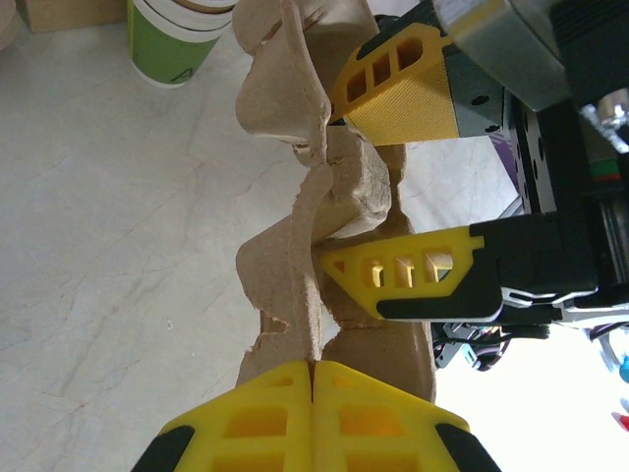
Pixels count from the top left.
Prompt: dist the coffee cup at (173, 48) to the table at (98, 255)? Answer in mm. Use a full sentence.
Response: In the real scene, the coffee cup at (173, 48) and the table at (98, 255) are separated by 184 millimeters, point to point.

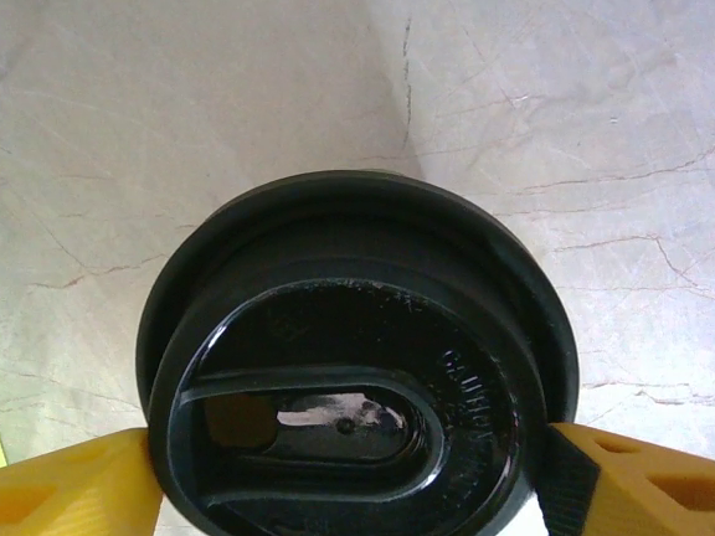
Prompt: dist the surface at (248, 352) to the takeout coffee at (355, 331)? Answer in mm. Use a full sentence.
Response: In the real scene, the surface at (248, 352) and the takeout coffee at (355, 331) are separated by 18 millimeters, point to point.

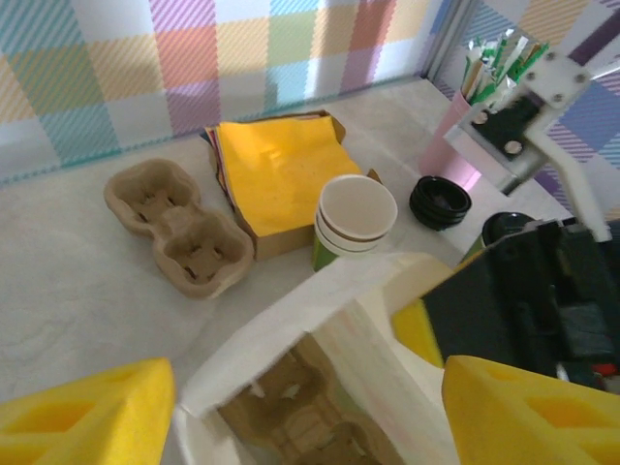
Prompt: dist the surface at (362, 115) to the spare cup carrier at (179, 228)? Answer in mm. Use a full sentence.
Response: In the real scene, the surface at (362, 115) and the spare cup carrier at (179, 228) are separated by 442 millimeters, point to point.

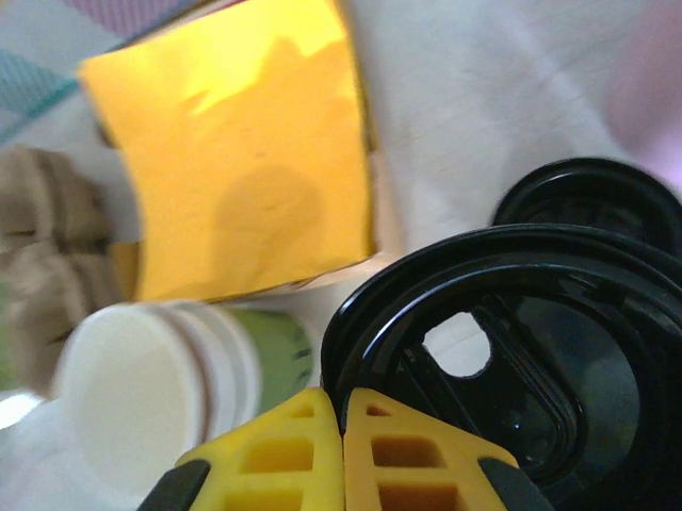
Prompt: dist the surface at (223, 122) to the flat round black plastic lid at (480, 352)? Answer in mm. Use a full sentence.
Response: In the real scene, the surface at (223, 122) and the flat round black plastic lid at (480, 352) are separated by 238 millimeters, point to point.

